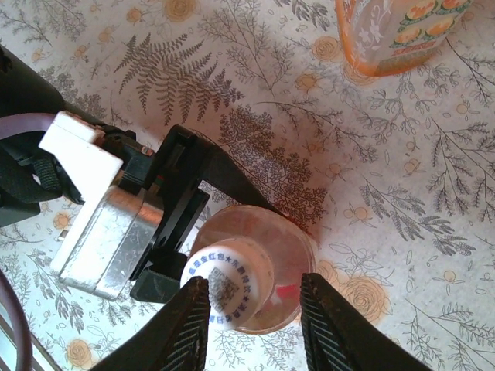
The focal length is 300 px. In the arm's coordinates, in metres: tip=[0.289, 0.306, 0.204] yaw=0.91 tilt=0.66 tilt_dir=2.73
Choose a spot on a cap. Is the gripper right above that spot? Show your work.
Cap: at (228, 292)
Where the gripper would land: (256, 287)
Offset right in the picture: about -0.010 m
Offset up in the picture: about -0.002 m
Picture right, in the arm's axes = (cos(yaw), sin(yaw)) = (cos(0.91), sin(0.91)) = (0.614, 0.790)
Picture up, in the arm's axes = (-sin(yaw), cos(yaw)) = (-0.790, 0.614)
Move = offset right * picture right + offset up * picture up = -0.010 * (0.614, 0.790) + (-0.002) * (-0.790, 0.614) = (-0.005, -0.009) m
New position = tip + move = (0.289, 0.306) + (-0.005, -0.009) = (0.284, 0.297) m
Length of the move = sqrt((-0.005)^2 + (-0.009)^2) = 0.010 m
Lined up (within 0.02 m)? 0.010 < 0.02, so yes
